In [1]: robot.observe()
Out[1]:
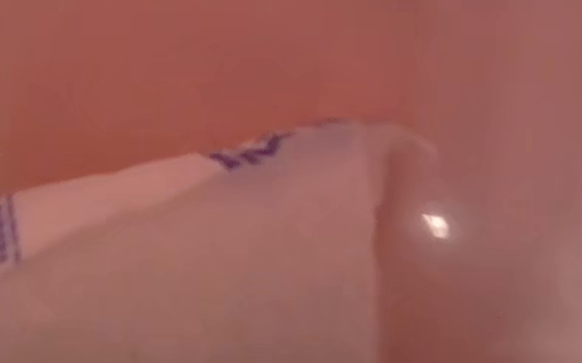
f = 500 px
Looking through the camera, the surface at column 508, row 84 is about 9cm away.
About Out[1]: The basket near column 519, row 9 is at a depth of 8cm.
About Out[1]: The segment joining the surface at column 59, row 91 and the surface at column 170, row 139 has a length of 2cm.
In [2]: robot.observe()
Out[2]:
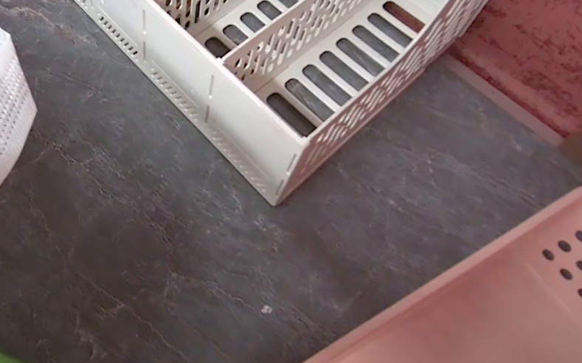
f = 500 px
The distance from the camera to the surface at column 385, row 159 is 46cm.
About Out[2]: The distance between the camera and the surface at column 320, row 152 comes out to 40cm.
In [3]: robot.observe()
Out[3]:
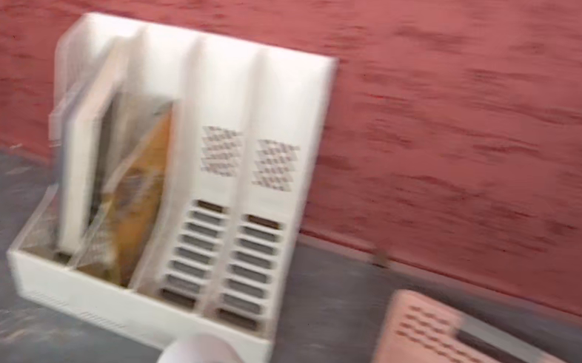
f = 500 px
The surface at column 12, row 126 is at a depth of 78cm.
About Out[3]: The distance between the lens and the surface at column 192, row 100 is 63cm.
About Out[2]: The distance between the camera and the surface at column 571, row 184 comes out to 49cm.
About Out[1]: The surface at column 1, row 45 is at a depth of 7cm.
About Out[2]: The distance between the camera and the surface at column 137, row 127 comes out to 41cm.
